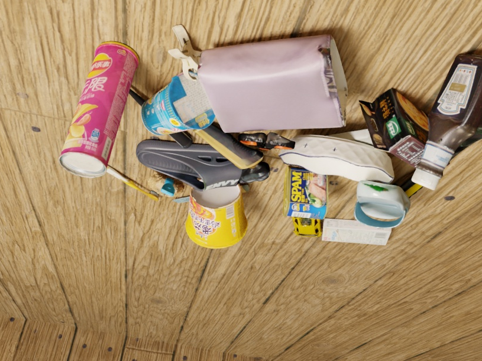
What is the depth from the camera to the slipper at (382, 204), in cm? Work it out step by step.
Opposite edges: (355, 204), (410, 204)
True span across the view ≈ 10.4 cm
Span in pixels = 410 - 355 = 55 px
Focal length ≈ 540 px
Depth = focal length × true span / span in pixels = 540 × 10.4 / 55 = 102.1 cm
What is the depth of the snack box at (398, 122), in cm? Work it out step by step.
Opposite edges: (395, 88), (395, 156)
True span across the view ≈ 10.7 cm
Span in pixels = 156 - 88 = 68 px
Depth = focal length × true span / span in pixels = 540 × 10.7 / 68 = 85.0 cm
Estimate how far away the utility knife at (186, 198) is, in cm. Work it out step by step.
Opposite edges: (172, 200), (250, 187)
True span across the view ≈ 18.3 cm
Span in pixels = √((250 - 172)² + (200 - 187)²) = 79 px
Depth = focal length × true span / span in pixels = 540 × 18.3 / 79 = 125.1 cm
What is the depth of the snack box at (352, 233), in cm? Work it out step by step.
Opposite edges: (322, 229), (390, 234)
True span across the view ≈ 16.4 cm
Span in pixels = √((390 - 322)² + (234 - 229)²) = 68 px
Depth = focal length × true span / span in pixels = 540 × 16.4 / 68 = 130.2 cm
